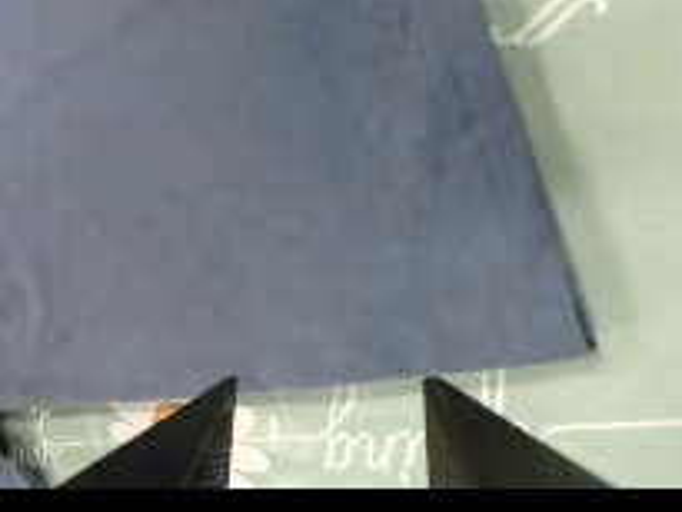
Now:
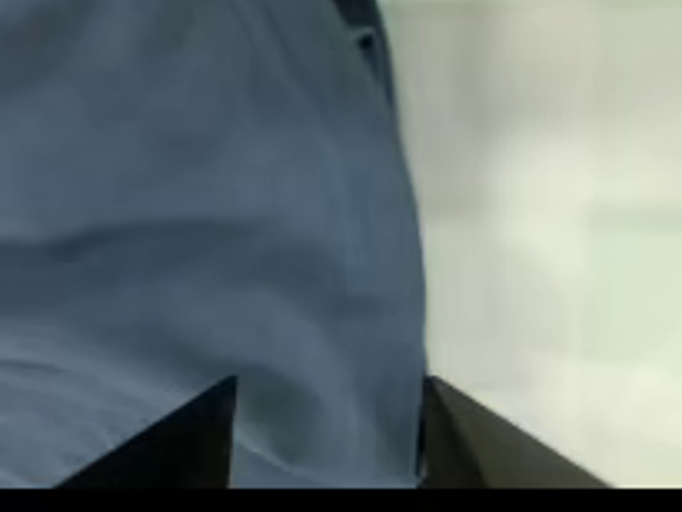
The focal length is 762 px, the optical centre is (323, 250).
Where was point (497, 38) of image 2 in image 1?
out of view
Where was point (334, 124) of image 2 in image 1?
out of view
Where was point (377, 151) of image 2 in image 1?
out of view
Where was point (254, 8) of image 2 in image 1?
out of view
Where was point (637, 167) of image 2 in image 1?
out of view
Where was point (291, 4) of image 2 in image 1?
out of view
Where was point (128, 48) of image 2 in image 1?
out of view
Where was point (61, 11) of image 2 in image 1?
out of view
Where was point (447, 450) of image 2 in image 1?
on the gripper
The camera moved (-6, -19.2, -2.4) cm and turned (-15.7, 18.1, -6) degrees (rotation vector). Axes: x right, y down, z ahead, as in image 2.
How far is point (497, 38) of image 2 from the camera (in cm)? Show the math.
Same point in image 1: out of view, so can't triangulate
Estimated depth ≈ 16.3 cm
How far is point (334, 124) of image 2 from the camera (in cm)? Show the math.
Same point in image 1: out of view, so can't triangulate
Estimated depth ≈ 18.8 cm
